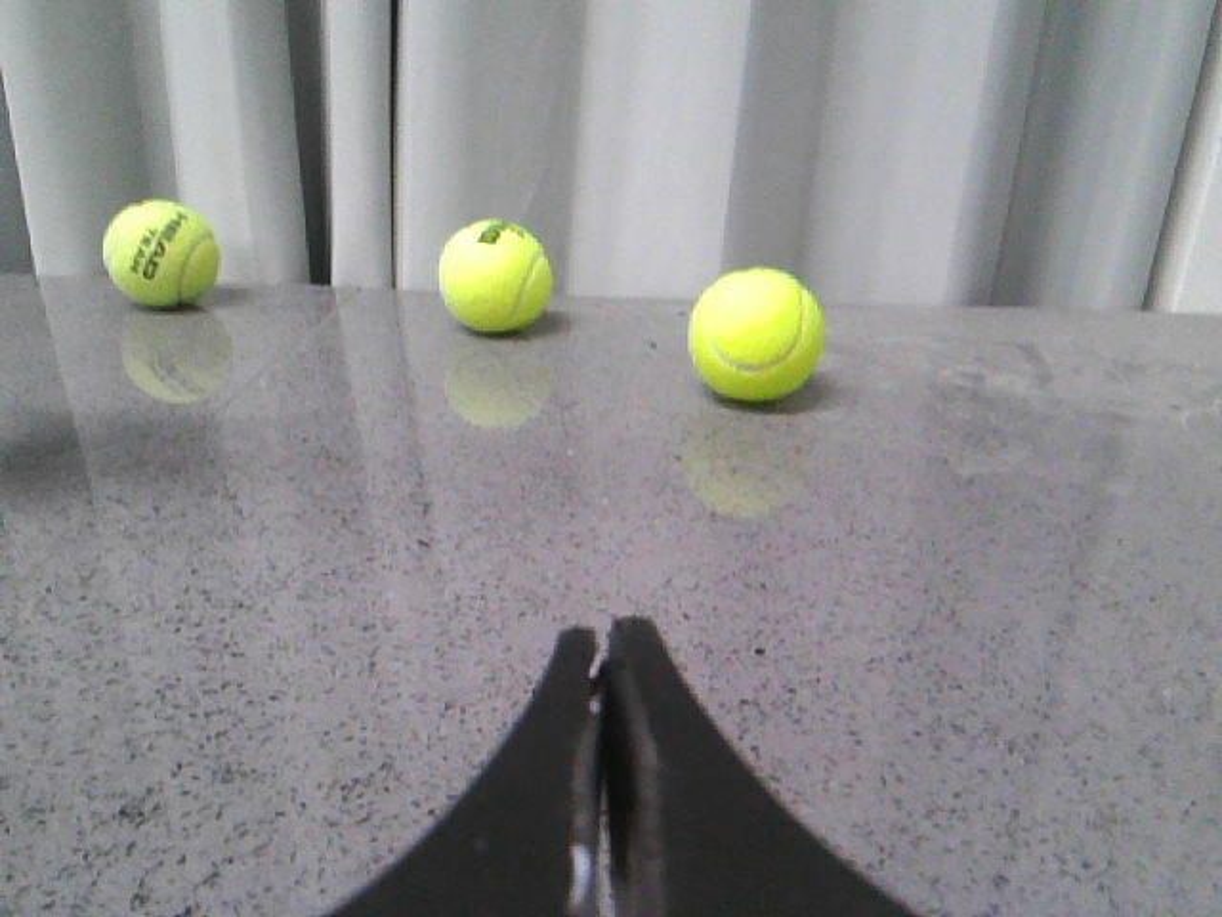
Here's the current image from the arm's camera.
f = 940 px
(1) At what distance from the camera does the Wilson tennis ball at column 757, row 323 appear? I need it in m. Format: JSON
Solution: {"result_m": 0.446}
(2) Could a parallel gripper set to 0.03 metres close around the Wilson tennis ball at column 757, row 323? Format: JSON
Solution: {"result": false}
